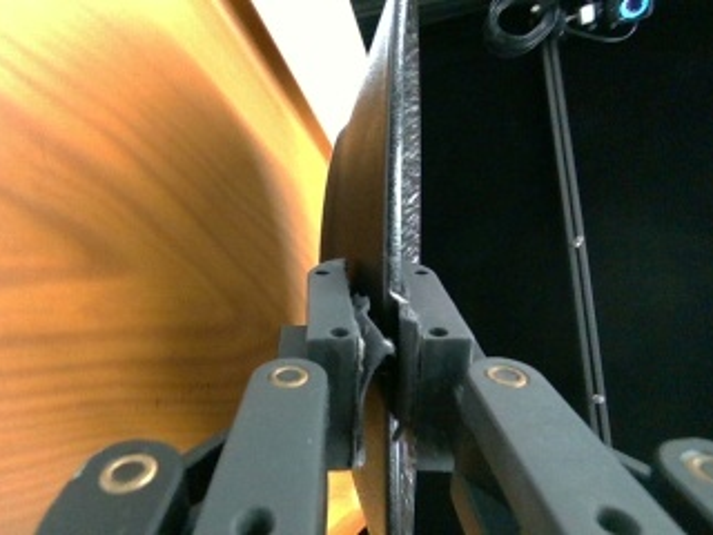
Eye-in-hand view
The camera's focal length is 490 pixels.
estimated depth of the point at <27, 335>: 11cm
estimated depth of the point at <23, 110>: 11cm
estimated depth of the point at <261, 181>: 24cm
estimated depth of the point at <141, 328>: 14cm
